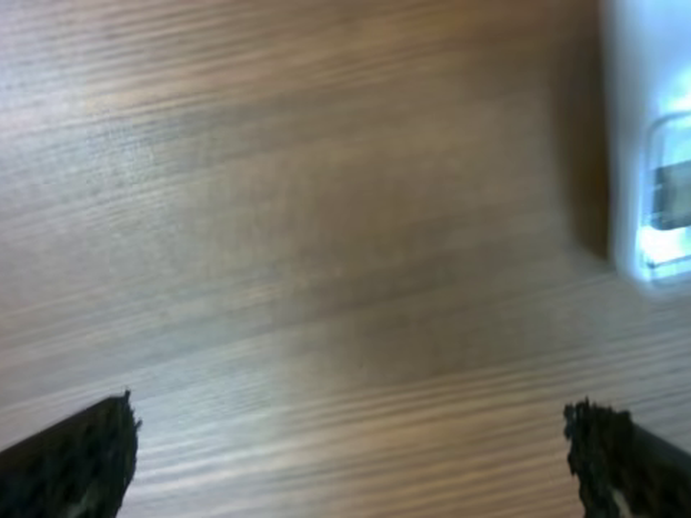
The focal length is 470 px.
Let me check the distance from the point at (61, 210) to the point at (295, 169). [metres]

0.081 m.

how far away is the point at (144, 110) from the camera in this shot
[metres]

0.154 m.

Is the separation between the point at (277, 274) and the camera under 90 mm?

No.

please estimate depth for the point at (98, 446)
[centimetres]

8.4 cm.

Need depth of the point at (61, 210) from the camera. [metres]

0.162 m.

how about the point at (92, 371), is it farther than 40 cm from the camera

No.

